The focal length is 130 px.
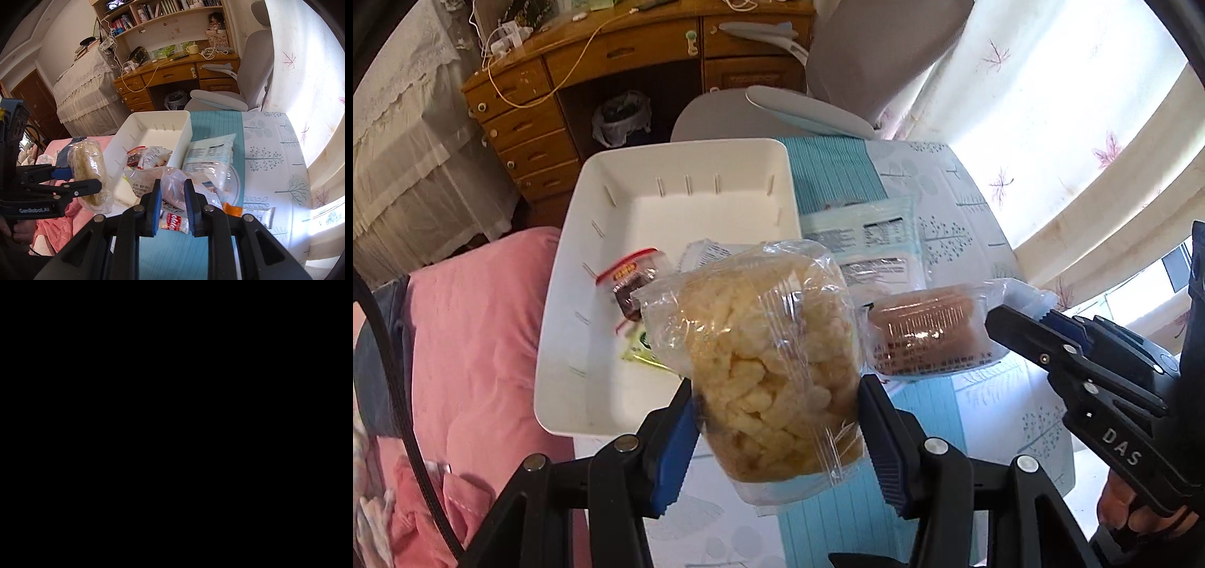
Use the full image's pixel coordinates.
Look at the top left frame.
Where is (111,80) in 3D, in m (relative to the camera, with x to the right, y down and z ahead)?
(-0.671, -0.743, 1.180)

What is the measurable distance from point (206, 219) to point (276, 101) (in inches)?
19.38

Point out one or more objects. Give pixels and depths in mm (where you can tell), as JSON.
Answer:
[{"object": "bin", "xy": [183, 129], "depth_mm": 340}, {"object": "patterned tablecloth", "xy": [269, 151], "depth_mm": 313}, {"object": "red-lettered packet", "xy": [174, 221], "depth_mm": 271}, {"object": "pale blue printed pack", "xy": [209, 155], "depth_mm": 285}, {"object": "orange-ended bar", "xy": [248, 211]}]

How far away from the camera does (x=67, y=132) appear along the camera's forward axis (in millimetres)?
2419

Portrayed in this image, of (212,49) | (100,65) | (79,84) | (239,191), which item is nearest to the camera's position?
(239,191)

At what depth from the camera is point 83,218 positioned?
48.2 cm

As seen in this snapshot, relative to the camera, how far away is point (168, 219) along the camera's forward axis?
0.903ft

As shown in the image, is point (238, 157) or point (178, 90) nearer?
point (238, 157)

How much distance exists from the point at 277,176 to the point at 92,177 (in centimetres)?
39.6

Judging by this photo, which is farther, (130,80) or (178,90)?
(178,90)

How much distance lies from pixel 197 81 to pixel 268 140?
0.835 meters

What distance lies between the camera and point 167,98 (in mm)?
1478

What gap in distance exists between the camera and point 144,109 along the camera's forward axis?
133.5cm

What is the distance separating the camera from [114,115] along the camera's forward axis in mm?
1343

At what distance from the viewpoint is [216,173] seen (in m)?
0.246

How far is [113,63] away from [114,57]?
7.5 centimetres

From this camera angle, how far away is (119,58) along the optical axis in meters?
1.088

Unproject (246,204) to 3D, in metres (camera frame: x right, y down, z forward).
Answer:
(0.172, 0.132, 0.255)
